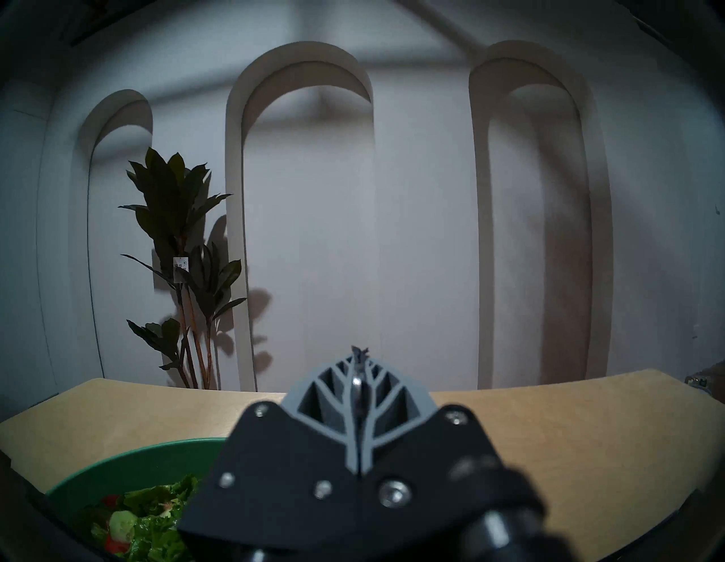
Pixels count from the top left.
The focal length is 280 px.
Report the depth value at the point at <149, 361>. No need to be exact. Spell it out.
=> one hundred seventy centimetres
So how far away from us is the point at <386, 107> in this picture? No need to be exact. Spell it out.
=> one hundred thirty-three centimetres
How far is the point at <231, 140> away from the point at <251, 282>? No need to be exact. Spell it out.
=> eighty-two centimetres
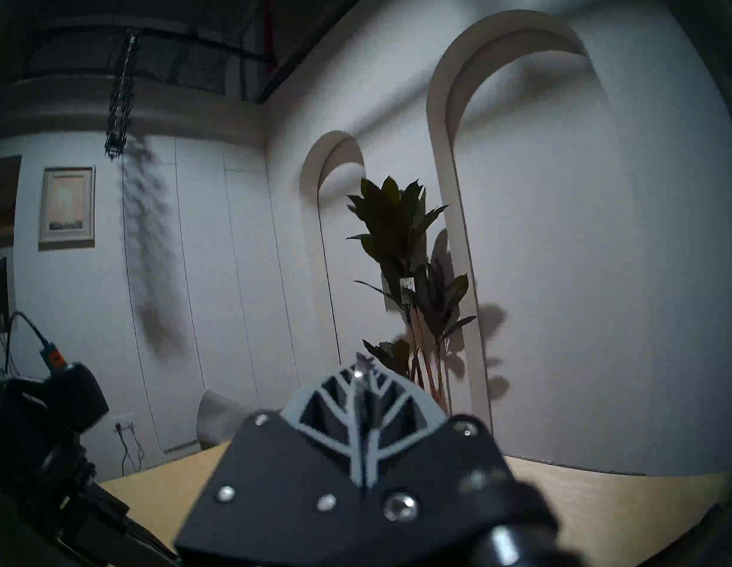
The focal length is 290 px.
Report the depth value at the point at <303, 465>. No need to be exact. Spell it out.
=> six centimetres
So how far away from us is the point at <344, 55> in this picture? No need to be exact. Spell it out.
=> one hundred eighty-four centimetres
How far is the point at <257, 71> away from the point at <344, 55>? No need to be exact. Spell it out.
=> two hundred thirty-one centimetres
